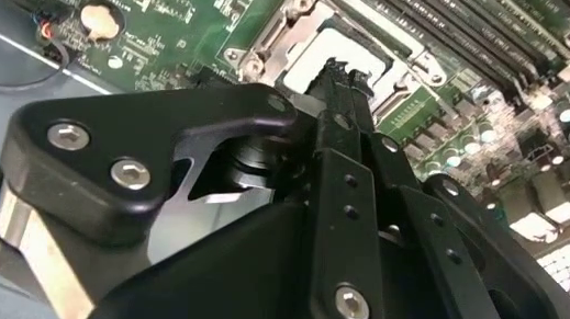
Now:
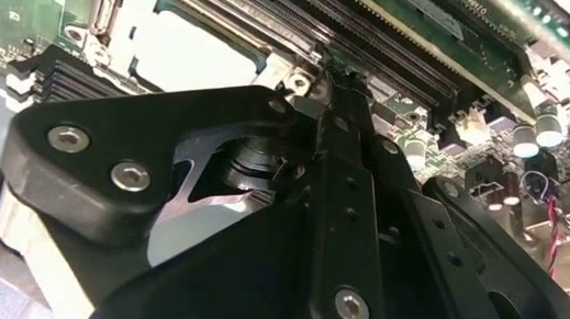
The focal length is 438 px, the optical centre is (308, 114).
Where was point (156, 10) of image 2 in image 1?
[319, 29]
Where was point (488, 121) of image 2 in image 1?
[551, 88]
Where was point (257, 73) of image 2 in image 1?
[382, 74]
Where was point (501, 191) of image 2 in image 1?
[551, 152]
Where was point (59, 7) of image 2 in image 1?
[227, 33]
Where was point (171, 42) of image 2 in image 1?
[324, 52]
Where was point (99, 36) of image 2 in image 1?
[260, 53]
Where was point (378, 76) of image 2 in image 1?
[466, 70]
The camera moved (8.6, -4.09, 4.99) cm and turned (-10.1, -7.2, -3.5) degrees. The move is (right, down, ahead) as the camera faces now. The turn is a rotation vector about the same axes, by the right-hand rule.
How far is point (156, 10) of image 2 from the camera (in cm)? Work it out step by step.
In image 1: (319, 29)
Lens distortion: small
Corrected for the turn = (319, 29) rotated by (10.1, 7.2, 3.5) degrees = (385, -54)
Disparity in x = 385 - 156 = 229 px
Pixels from centre = 385 - 308 = 77 px
Depth = (focal length * move right - pixels from centre * move ahead) / disparity = (438 * 8.6 - 77 * 4.99) / 229 = (3766.8 - 384.23) / 229 = 3382.57 / 229 = 14.8 cm
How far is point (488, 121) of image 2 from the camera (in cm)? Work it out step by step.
In image 1: (551, 88)
Lens distortion: small
Corrected for the turn = (551, 88) rotated by (10.1, 7.2, 3.5) degrees = (640, 22)
Disparity in x = 640 - 488 = 152 px
Pixels from centre = 640 - 308 = 332 px
Depth = (focal length * move right - pixels from centre * move ahead) / disparity = (438 * 8.6 - 332 * 4.99) / 152 = (3766.8 - 1656.68) / 152 = 2110.12 / 152 = 13.9 cm
